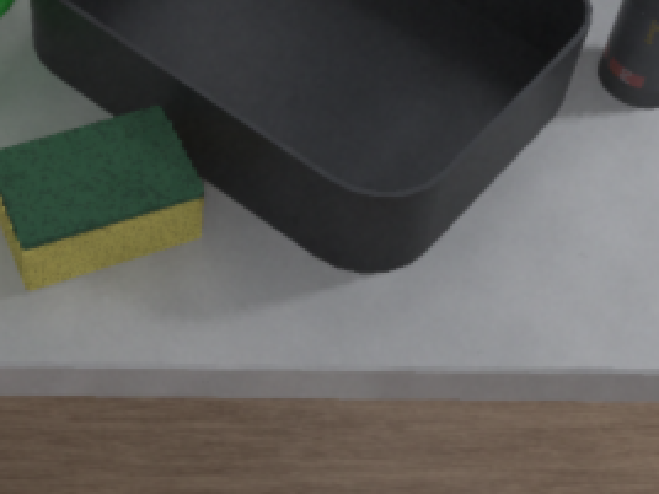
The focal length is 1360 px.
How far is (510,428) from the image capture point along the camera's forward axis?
5.656 feet

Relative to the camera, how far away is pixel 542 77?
2.271 ft

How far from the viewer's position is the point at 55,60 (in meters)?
0.730

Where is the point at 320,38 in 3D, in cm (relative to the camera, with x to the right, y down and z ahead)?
(-0.5, -11.9, 77.5)

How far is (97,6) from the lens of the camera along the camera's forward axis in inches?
30.40

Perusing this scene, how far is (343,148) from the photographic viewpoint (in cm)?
72.8

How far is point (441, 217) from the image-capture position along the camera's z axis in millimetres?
683

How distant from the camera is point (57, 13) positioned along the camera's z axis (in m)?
0.698

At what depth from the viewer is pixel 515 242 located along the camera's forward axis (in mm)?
708

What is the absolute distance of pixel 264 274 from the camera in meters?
0.678
